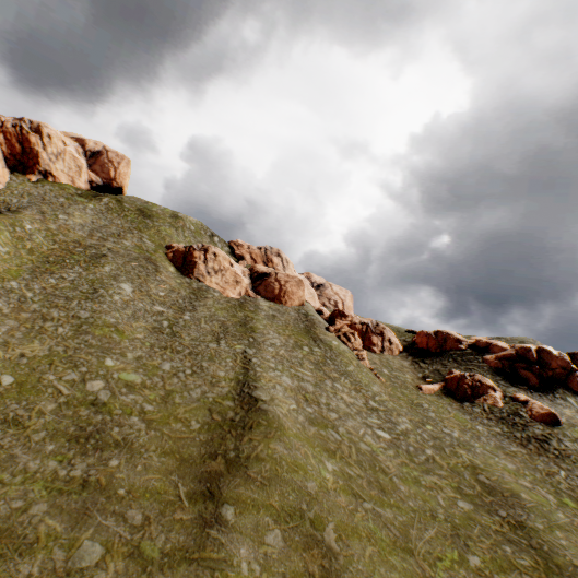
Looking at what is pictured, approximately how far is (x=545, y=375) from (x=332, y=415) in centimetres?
3380

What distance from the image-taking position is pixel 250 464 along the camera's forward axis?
22880 millimetres

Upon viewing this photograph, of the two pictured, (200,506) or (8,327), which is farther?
(8,327)

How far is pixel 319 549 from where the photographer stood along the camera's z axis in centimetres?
1914

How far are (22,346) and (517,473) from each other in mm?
42898

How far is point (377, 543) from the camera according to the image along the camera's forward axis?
20723 millimetres

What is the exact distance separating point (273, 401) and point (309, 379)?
8123mm

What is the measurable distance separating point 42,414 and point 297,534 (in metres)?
17.7

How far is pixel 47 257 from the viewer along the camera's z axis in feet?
137

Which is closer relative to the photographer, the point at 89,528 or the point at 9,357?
the point at 89,528

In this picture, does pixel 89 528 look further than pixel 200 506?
No

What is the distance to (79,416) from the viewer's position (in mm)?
23696

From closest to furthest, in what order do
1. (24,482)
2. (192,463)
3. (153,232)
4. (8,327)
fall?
(24,482), (192,463), (8,327), (153,232)

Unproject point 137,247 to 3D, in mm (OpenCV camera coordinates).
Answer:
(-24763, -6780, 55980)

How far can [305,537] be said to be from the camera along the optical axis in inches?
769

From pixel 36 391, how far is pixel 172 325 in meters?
15.9

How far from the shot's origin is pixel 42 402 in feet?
78.2

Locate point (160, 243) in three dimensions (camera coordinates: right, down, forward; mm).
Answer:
(-23489, -8370, 62603)

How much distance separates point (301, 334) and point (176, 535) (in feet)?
99.2

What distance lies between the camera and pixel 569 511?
92.1 feet

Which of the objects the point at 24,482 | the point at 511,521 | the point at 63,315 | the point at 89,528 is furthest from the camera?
the point at 63,315

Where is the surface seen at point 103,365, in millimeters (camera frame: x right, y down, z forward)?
(-15584, 6383, 29213)

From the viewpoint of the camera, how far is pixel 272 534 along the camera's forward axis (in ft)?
62.4
